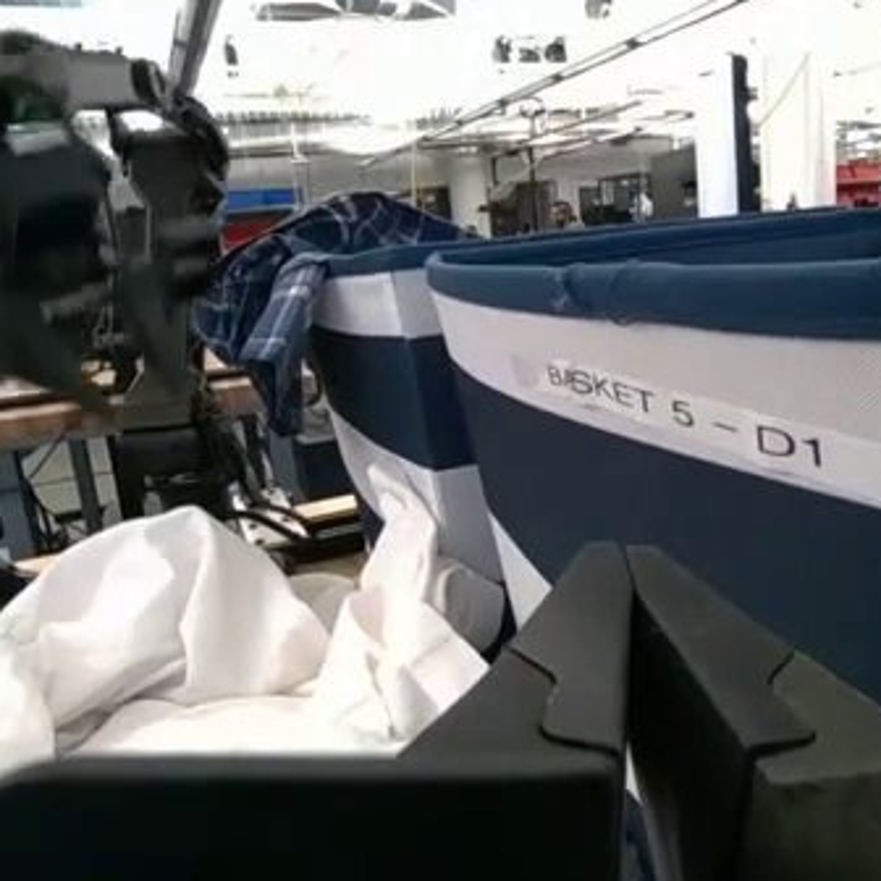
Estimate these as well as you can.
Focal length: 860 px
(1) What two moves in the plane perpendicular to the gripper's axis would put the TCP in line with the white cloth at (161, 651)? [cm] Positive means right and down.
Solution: -19.5, 18.6
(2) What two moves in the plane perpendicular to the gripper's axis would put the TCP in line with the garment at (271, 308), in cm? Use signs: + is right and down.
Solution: -16.1, 4.3
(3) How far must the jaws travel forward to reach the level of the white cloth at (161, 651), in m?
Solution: 0.252
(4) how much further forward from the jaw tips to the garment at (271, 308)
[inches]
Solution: 14.7
